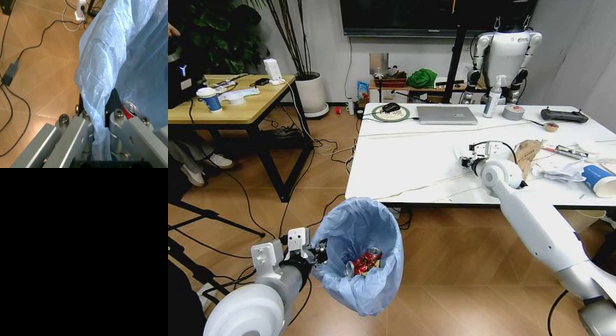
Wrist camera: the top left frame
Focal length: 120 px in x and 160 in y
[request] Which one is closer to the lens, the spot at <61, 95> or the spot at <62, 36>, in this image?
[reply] spot at <61, 95>
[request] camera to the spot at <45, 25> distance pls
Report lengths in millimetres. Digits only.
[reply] 1103
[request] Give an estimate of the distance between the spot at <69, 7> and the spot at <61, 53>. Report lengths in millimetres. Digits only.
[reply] 460
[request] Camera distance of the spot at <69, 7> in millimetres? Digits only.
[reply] 1248
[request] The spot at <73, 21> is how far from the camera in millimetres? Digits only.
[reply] 1195
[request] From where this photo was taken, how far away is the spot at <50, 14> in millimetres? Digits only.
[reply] 1159
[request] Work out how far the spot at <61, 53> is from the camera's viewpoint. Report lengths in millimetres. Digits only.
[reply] 1039
